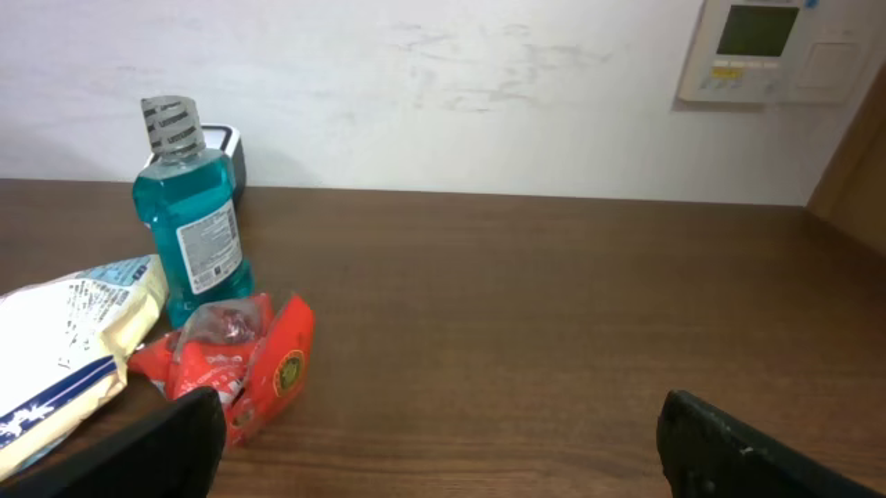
**Horizontally speaking, is the bottle right of the tool tip?**
No.

**Along the gripper's pointing direction, how far is the fingertip plane from the bottle? Reply in plain English.**
The bottle is 8.5 in ahead.

